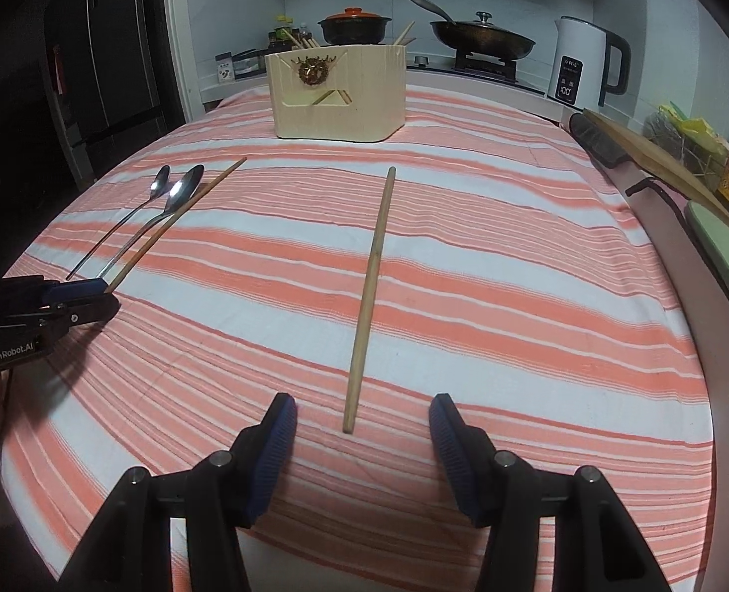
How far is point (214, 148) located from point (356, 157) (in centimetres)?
23.2

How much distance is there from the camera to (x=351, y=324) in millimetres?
153

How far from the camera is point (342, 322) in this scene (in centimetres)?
15.4

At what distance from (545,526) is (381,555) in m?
0.07

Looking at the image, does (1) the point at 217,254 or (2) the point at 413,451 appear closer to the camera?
(2) the point at 413,451

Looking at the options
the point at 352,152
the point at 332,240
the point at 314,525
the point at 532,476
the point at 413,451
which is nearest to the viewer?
the point at 532,476

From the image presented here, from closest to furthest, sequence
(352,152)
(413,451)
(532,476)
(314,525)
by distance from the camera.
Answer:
1. (532,476)
2. (314,525)
3. (413,451)
4. (352,152)

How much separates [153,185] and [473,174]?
0.35 m

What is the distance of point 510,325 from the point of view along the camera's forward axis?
0.15 m

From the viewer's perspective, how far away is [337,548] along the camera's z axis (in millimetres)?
82

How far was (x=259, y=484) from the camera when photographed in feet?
0.23

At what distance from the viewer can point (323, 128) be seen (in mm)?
337

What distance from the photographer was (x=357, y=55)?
0.26 meters

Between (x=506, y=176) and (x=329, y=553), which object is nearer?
(x=329, y=553)

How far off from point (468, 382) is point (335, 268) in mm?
100

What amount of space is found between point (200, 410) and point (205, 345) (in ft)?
0.12

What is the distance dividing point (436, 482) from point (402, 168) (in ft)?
0.86

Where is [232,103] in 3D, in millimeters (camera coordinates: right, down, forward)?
(-353, -530, 654)

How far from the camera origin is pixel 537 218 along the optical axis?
219mm

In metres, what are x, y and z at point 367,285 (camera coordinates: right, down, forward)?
(0.002, -0.006, 0.171)

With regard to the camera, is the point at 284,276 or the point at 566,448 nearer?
the point at 566,448

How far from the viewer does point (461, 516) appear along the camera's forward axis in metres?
0.09

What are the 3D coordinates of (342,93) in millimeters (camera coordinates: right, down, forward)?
(-24, -235, 296)
